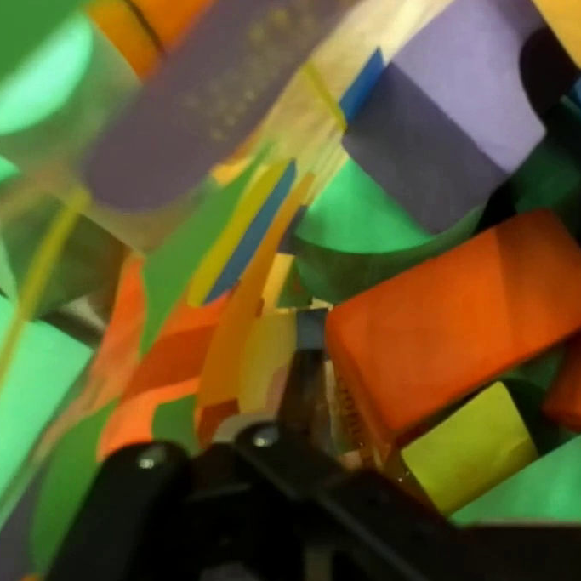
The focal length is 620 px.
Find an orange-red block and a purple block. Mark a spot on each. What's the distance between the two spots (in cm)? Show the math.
Orange-red block: at (444, 326), depth ≈ 16.3 cm
Purple block: at (444, 134), depth ≈ 15.0 cm
Gap in the image plane ≈ 4.6 cm
Depth gap = 16.3 - 15.0 = 1.3 cm
Straight-line distance = sqrt(gap in the image plane^2 + depth gap^2) = sqrt(4.6^2 + 1.3^2) = 4.8 cm
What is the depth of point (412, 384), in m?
0.159
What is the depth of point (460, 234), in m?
0.167
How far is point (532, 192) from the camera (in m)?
0.174
